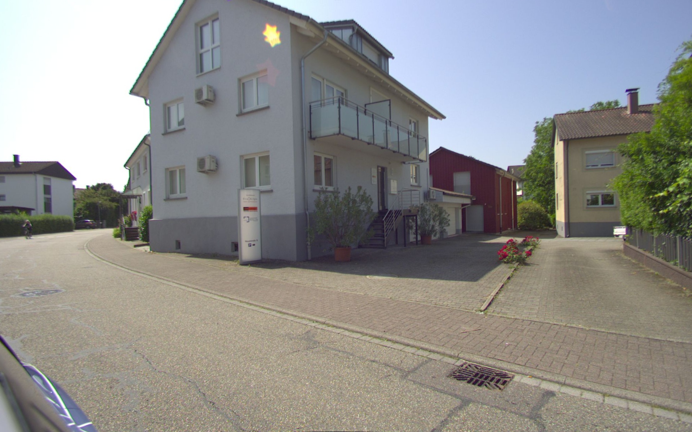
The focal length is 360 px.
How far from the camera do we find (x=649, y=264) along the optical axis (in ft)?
32.4

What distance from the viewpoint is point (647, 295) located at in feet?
20.9

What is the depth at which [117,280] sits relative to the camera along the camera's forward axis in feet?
32.5

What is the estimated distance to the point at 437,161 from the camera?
31630 mm

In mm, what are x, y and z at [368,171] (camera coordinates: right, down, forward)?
(1202, -1834, 15704)

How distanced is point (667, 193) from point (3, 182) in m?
78.5

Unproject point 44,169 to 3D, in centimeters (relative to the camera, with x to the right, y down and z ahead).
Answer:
(-5041, -759, 6110)

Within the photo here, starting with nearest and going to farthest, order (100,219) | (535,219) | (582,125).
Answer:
1. (582,125)
2. (535,219)
3. (100,219)

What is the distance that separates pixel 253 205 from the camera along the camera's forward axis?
1132 centimetres

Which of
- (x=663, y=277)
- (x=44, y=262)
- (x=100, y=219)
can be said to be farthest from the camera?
(x=100, y=219)

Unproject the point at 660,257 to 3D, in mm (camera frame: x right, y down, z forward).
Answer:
(7952, 1042, 8929)

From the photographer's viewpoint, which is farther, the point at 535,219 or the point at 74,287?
the point at 535,219

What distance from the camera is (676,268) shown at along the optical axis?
749 centimetres

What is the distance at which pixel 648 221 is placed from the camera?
9752mm

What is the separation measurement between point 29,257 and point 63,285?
11722 mm

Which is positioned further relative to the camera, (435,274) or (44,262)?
(44,262)

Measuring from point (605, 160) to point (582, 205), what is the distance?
3.43m

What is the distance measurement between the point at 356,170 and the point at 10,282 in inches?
455

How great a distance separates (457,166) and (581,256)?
18.8 meters

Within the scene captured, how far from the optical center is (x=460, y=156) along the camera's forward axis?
3026cm

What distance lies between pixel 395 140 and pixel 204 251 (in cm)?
889

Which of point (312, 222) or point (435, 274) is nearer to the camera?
point (435, 274)

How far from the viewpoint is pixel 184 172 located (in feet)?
50.3
